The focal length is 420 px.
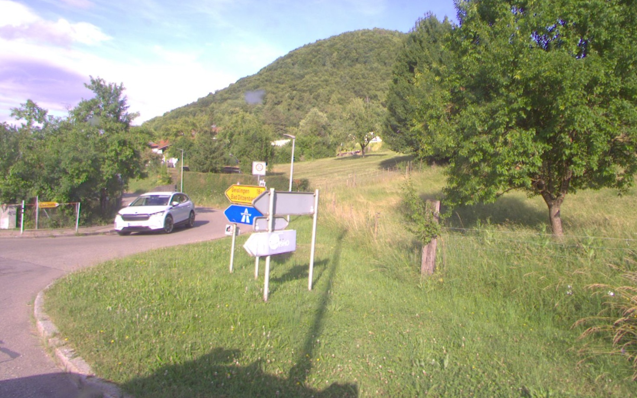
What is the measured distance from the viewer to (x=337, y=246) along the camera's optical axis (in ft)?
42.3

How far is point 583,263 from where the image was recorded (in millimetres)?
7016

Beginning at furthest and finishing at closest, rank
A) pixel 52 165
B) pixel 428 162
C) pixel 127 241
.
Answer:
pixel 428 162, pixel 52 165, pixel 127 241

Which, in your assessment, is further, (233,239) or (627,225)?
(233,239)

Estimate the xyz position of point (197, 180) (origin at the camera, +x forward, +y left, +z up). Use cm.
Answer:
(4024, 1101, 168)

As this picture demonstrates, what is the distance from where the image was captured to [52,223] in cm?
1823

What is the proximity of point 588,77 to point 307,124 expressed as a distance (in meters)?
73.0

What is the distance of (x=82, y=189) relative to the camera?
19.0 meters

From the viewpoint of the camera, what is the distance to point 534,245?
872 cm

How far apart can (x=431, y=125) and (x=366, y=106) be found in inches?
2173

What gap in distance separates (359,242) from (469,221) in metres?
4.29

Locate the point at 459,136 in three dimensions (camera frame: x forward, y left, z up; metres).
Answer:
(10.29, -3.53, 1.50)

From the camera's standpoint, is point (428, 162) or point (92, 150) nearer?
point (92, 150)

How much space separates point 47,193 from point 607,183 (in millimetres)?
20298

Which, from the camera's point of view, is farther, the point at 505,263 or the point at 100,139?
the point at 100,139

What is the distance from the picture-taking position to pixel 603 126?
25.9 feet

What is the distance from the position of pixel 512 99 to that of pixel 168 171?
5732 cm

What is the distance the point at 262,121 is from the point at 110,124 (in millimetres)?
25227

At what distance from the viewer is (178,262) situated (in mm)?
8989

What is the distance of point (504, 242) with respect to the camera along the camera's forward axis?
30.1 feet

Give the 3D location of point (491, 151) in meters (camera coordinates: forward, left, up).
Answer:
(8.75, -3.71, 0.98)

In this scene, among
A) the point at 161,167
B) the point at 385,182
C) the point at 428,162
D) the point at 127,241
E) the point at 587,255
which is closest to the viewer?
the point at 587,255

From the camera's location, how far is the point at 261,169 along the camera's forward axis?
101 feet
